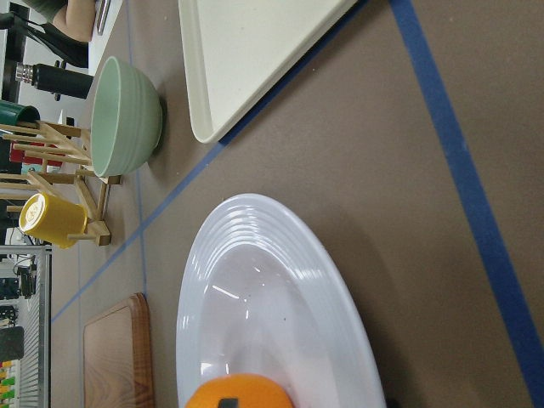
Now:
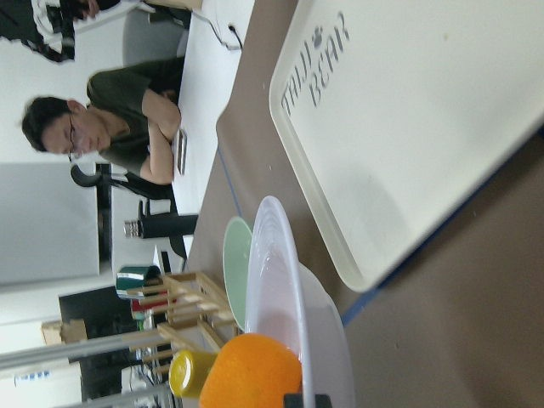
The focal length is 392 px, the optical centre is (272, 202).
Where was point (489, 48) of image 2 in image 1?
out of view
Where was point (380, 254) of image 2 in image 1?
[231, 109]
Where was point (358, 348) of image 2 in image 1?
[194, 204]
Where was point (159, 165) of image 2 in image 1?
[76, 17]
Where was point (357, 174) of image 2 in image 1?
[234, 23]
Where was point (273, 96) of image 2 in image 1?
out of view
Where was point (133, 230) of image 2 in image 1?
[25, 75]
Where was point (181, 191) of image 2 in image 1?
[94, 55]
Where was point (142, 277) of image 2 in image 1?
[14, 114]
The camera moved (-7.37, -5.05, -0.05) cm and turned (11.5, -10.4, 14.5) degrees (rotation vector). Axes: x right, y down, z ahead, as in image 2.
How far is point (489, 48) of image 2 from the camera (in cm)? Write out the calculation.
In image 1: out of view, so can't triangulate
Estimated depth ≈ 22.9 cm
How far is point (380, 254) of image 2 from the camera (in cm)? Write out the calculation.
In image 1: (231, 109)
Lens distortion: small
With the camera's turn undone = (231, 109) rotated by (-11.5, 10.4, -14.5) degrees = (290, 193)
Shift in x = 290 − 380 = -90 px
Pixels from centre = 290 − 272 = 18 px
Depth = (focal length × move right − pixels from centre × move ahead) / shift = (392 × (-7.37) − 18 × (-0.05)) / (-90) = (-2889.04 − (-0.9)) / (-90) = -2888.14 / (-90) = 32.1 cm
